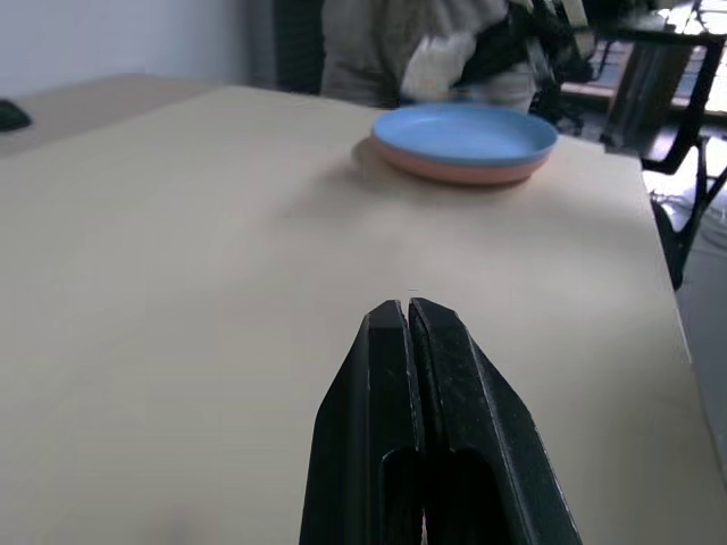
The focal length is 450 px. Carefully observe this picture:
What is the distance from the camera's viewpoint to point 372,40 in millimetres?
794

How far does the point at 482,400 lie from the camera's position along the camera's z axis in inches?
2.52

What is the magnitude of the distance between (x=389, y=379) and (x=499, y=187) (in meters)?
0.382

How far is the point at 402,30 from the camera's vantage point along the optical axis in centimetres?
76.6

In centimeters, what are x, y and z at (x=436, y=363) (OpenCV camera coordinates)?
(1.1, 1.4, 6.9)

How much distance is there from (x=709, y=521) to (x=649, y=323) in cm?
12.9

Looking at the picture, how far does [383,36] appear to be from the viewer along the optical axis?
2.576 feet

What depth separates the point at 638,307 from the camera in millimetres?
288

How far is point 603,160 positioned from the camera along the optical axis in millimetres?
500

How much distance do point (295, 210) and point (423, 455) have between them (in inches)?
12.69

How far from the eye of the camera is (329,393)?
0.237ft

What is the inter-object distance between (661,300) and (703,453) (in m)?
0.122

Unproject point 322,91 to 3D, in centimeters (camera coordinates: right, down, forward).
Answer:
(-8.0, -35.5, 86.2)

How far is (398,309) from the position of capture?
0.297 ft

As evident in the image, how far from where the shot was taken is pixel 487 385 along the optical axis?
69 millimetres

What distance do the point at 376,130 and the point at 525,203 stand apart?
0.162m

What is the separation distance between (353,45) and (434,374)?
856 millimetres

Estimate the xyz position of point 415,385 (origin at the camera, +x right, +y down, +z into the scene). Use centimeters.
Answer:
(0.8, 1.7, 6.7)
